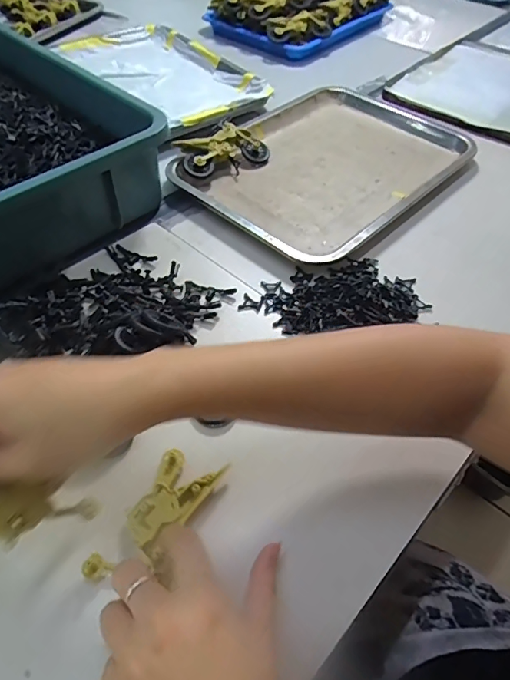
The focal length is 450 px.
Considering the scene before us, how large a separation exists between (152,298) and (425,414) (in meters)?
0.270

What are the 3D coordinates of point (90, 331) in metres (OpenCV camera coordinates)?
(-0.147, -0.007, 0.402)

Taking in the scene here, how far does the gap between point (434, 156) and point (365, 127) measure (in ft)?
0.381

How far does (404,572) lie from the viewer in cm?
46.5

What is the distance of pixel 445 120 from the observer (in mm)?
674

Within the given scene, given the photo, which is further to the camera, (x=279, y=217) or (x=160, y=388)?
(x=279, y=217)

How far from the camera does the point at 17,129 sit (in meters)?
0.495

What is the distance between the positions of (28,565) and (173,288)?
25.9 centimetres

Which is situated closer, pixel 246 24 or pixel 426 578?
pixel 426 578

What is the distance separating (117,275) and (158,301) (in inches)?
2.23

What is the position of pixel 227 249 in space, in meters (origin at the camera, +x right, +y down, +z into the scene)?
(-0.030, -0.099, 0.494)

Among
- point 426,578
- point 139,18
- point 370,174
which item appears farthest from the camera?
point 139,18

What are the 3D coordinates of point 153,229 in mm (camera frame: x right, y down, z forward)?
(-116, -127, 514)

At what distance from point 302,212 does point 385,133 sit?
236mm

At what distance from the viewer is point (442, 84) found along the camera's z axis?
2.498 feet

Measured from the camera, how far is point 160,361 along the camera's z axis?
24.9 centimetres

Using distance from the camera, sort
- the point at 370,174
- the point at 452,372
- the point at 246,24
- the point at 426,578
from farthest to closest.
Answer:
the point at 246,24 > the point at 370,174 > the point at 426,578 > the point at 452,372

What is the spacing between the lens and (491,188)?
2.024 feet

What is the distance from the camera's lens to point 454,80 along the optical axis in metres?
0.759

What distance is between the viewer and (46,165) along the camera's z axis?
0.474 meters

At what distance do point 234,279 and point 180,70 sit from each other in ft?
1.632

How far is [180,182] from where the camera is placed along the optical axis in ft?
1.757

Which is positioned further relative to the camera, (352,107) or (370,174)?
(352,107)
